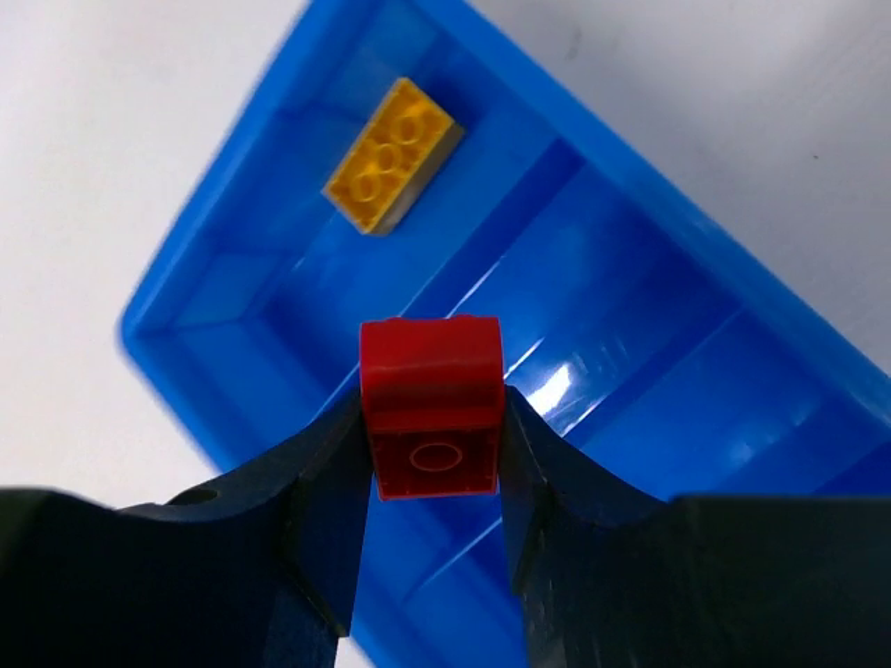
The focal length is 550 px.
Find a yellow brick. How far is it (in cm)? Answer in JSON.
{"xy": [409, 135], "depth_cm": 24.1}
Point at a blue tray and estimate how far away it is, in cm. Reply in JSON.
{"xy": [655, 341], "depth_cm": 23.1}
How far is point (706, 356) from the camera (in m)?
0.22
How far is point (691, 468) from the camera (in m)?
0.23
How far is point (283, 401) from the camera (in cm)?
27.4
